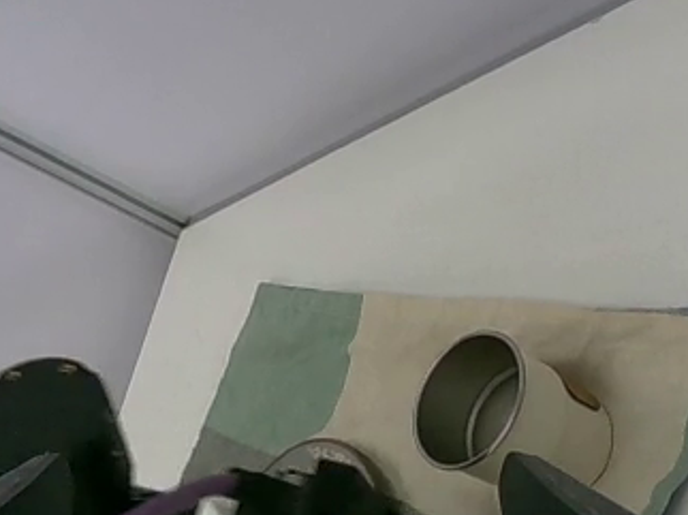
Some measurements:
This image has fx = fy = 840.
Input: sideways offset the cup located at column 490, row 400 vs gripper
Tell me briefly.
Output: Something like 11.7 cm right.
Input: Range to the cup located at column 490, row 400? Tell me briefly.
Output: Estimated at 48.6 cm.
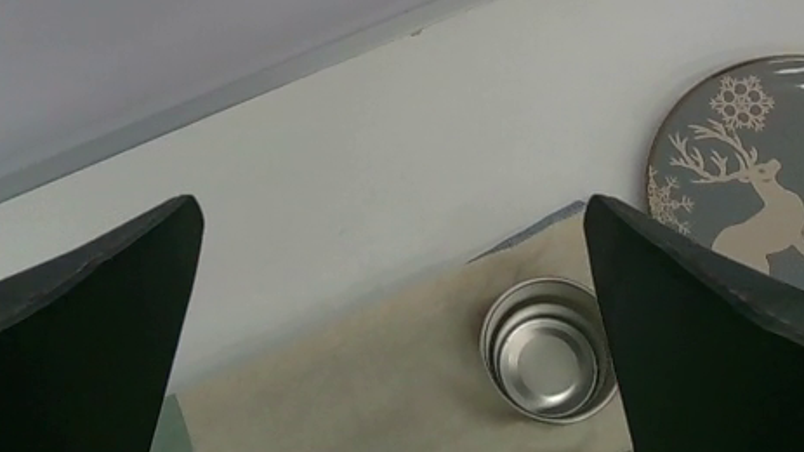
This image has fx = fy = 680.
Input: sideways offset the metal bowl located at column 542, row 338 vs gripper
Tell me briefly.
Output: Something like 9.4 cm right.
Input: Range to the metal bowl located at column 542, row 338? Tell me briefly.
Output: Estimated at 42.8 cm.
